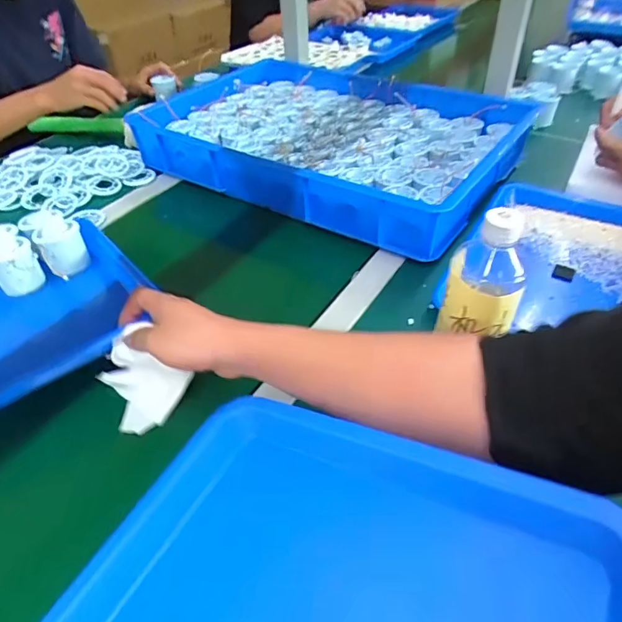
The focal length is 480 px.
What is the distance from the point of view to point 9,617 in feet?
1.529

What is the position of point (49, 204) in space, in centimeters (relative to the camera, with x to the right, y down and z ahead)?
(-42.8, -17.4, 78.0)

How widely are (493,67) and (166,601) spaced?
38.22 inches

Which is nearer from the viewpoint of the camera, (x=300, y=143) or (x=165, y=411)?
(x=165, y=411)

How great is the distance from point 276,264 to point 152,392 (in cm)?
32.1

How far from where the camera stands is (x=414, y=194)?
685mm

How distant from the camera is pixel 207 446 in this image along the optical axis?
39.9cm

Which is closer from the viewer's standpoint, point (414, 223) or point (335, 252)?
point (414, 223)

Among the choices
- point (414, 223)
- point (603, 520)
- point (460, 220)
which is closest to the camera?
point (603, 520)

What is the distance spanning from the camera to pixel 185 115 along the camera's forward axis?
889 mm

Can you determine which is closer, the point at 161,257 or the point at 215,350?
the point at 215,350

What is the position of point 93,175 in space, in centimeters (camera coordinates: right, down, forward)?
(-37.4, -23.3, 82.0)

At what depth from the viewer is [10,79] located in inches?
39.89

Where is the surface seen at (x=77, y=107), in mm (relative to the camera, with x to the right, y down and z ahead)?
(-435, -379, 889)

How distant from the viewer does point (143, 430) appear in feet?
1.538

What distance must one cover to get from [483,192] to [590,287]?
221 mm

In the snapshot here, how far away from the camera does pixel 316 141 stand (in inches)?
32.56

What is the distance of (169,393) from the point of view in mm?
466

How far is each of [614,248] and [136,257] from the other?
0.696 meters

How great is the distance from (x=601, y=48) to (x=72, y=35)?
131.7cm

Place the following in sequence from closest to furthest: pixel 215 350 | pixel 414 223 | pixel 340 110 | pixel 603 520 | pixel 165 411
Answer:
pixel 603 520 < pixel 215 350 < pixel 165 411 < pixel 414 223 < pixel 340 110

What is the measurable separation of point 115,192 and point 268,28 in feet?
2.200

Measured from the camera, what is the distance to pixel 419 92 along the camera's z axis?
905 millimetres
